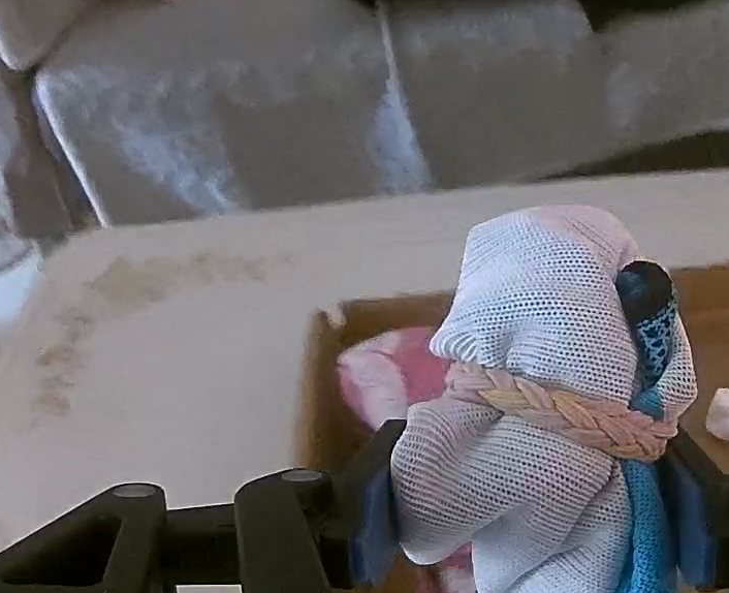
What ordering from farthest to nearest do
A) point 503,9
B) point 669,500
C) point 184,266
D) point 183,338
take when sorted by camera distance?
point 503,9 > point 184,266 > point 183,338 > point 669,500

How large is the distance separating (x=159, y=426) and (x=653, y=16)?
0.922 meters

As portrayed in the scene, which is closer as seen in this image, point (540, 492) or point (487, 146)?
point (540, 492)

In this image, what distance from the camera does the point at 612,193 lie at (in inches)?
20.87

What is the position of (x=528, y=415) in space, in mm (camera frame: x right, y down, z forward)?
(26, 19, 121)

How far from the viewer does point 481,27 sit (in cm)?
106.9

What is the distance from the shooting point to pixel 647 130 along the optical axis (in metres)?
1.120

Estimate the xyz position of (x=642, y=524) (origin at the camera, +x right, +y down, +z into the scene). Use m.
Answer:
(0.044, 0.037, 0.116)

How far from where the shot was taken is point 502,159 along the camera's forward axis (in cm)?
117.3

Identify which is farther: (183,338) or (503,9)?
(503,9)

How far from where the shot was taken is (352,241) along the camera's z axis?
1.778ft

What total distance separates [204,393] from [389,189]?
32.21 inches

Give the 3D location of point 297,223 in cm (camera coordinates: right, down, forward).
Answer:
(-5.0, -5.3, 56.9)

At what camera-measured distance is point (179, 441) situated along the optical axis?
426mm

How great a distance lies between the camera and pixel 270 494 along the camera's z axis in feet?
0.339

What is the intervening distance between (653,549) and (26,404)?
1.467 ft

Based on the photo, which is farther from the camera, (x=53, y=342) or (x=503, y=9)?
(x=503, y=9)

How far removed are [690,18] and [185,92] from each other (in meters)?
0.767

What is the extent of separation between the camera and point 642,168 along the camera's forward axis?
3.882 ft

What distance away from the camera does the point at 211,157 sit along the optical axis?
1.217 meters

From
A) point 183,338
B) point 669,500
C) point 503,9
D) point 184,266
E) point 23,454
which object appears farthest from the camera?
point 503,9

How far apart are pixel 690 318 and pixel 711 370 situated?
0.116 feet
